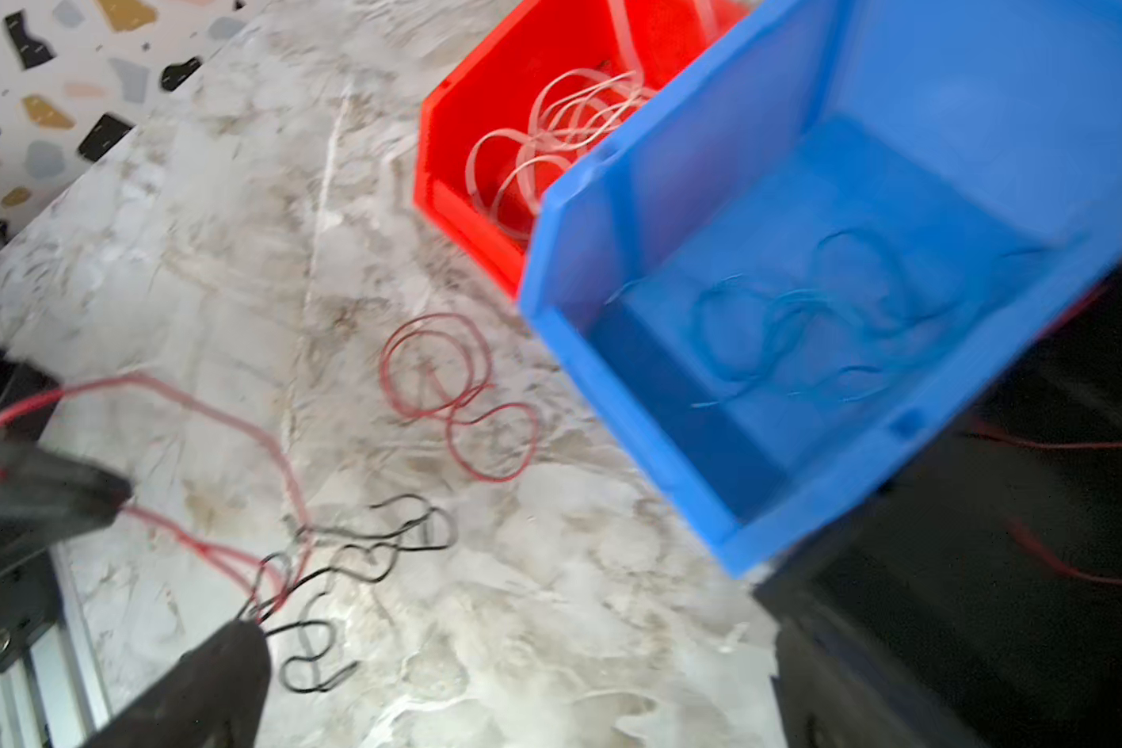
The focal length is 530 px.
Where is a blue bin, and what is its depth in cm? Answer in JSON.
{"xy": [816, 244], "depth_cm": 29.9}
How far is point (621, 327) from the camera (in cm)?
31.1
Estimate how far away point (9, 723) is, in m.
0.33
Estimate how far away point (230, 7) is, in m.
0.56
